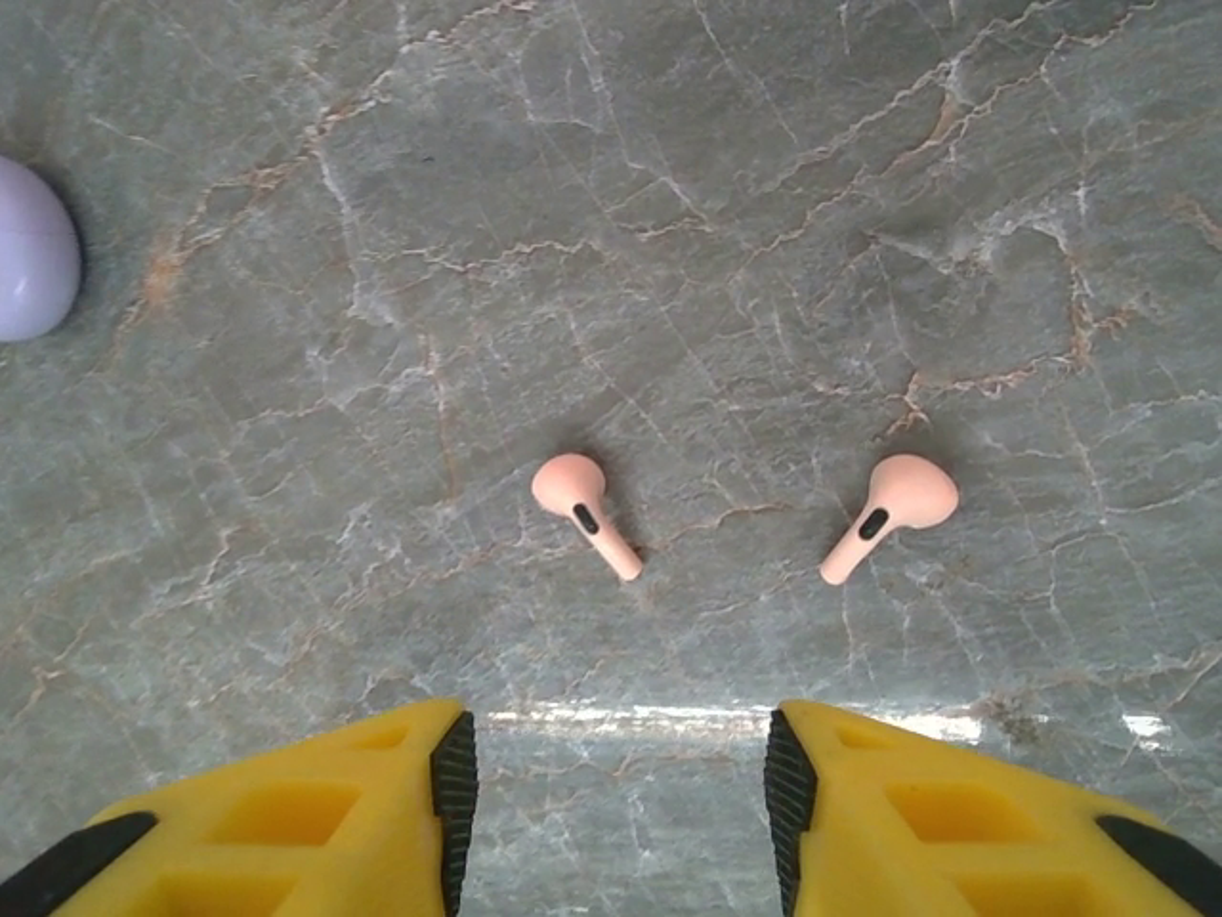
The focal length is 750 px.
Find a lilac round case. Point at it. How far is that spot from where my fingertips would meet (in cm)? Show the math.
Where the fingertips would meet: pixel (621, 733), depth ≈ 9.3 cm
Lilac round case: pixel (29, 249), depth ≈ 19.0 cm
Ahead = object depth - fingertip depth = 19.0 - 9.3 = 9.7 cm
Right of the fingertips ≈ -15.2 cm
Down from the fingertips ≈ -8.7 cm
Straight-line distance = sqrt(ahead^2 + right^2 + down^2) = sqrt(9.7^2 + (-15.2)^2 + (-8.7)^2) = 20.0 cm
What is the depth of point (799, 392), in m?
0.155
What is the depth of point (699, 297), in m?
0.157
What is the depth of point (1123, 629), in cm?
14.6
